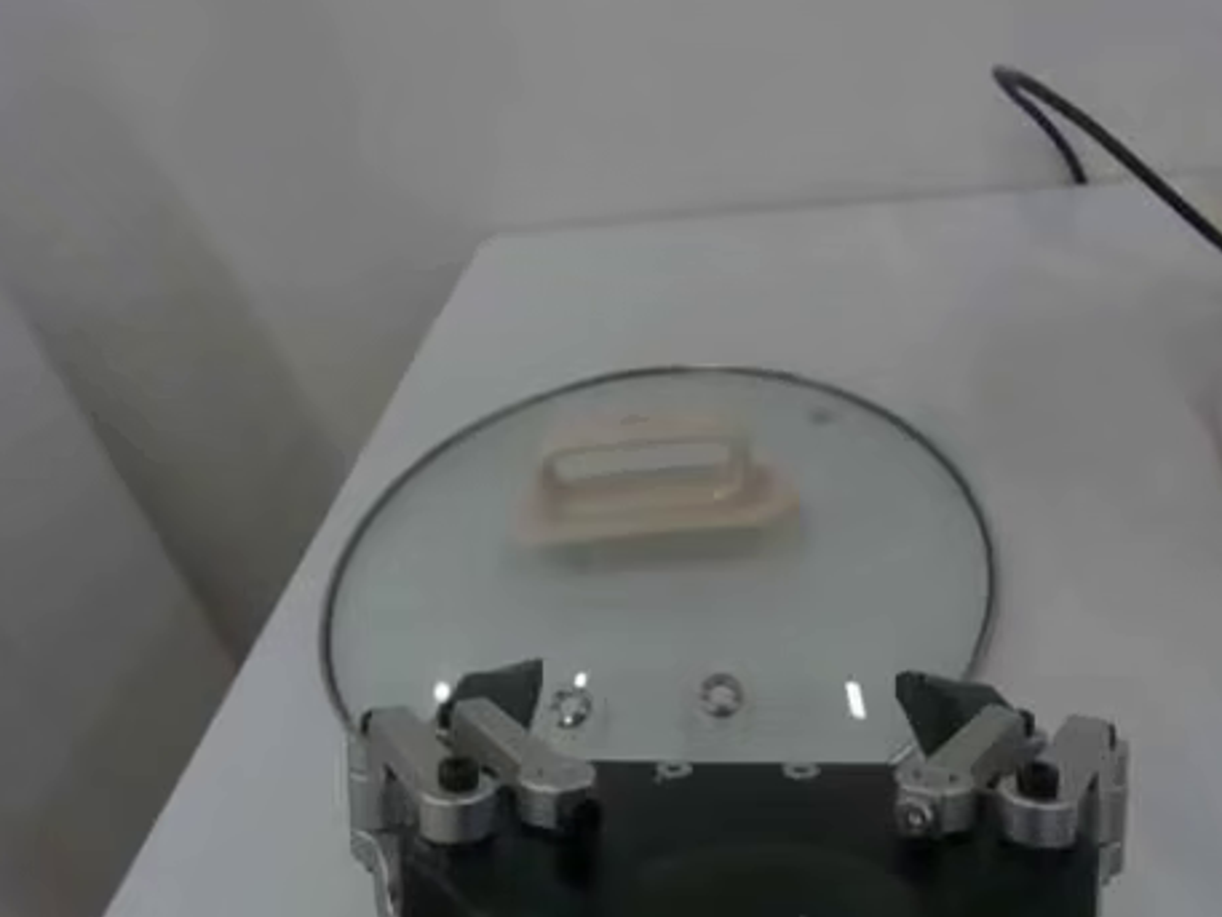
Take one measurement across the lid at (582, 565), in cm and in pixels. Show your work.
Actual span ~ 28.1 cm
Endpoints: (338, 565), (990, 565)
Span in the image = 990 - 338 = 652 px
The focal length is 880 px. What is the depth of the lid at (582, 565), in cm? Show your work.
Distance from the camera = focal length * actual span / span in the image = 880 * 28.1 / 652 = 37.9 cm
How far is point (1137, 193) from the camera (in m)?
0.627
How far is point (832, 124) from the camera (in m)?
0.630
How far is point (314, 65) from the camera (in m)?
0.605
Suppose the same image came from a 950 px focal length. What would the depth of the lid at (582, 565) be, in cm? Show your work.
Distance from the camera = focal length * actual span / span in the image = 950 * 28.1 / 652 = 40.9 cm
